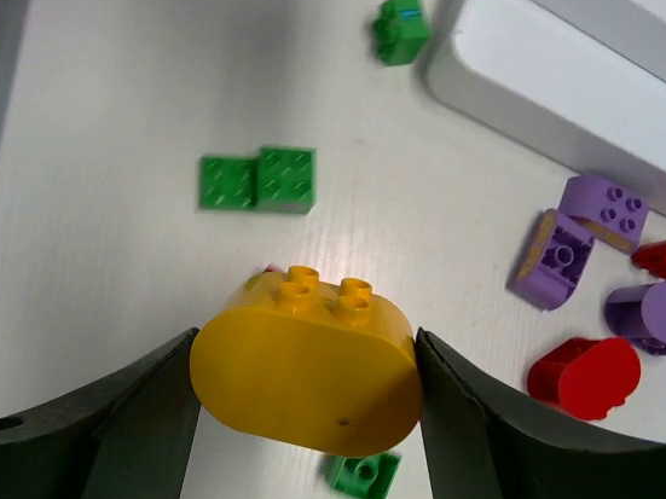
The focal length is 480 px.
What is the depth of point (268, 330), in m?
0.12
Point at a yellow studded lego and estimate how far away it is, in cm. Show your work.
Position in the image: (303, 363)
Edges: (201, 330), (420, 385)
Size in the image = sqrt((420 - 201)**2 + (385 - 330)**2) = 226 px
Physical size ~ 5.9 cm
Depth = focal length * physical size / size in the image = 480 * 5.9 / 226 = 12.5 cm
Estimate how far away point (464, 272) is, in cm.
31.0
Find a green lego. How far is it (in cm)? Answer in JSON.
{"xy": [400, 28], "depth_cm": 28.4}
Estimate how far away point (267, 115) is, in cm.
29.3
